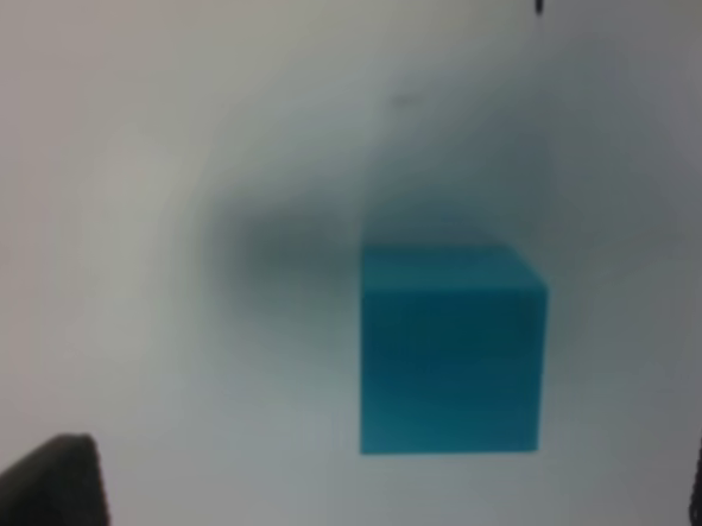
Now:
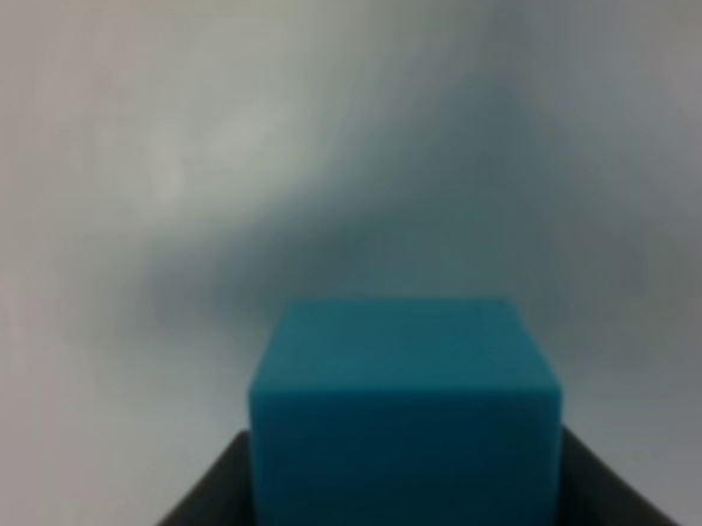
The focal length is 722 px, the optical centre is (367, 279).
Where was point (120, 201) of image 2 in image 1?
out of view
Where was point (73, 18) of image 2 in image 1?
out of view
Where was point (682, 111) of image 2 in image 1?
out of view
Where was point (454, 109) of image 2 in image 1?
out of view
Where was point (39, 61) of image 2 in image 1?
out of view
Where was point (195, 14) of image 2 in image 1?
out of view
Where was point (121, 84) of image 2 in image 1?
out of view
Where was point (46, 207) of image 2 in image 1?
out of view
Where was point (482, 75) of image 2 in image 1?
out of view
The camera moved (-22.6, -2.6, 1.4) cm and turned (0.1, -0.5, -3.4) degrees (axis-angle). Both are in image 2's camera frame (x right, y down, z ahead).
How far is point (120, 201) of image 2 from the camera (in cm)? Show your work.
Same point in image 1: out of view, so can't triangulate
Depth by eye ≈ 17.5 cm
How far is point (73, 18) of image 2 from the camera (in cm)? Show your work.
Same point in image 1: out of view, so can't triangulate
Depth by eye ≈ 16.6 cm
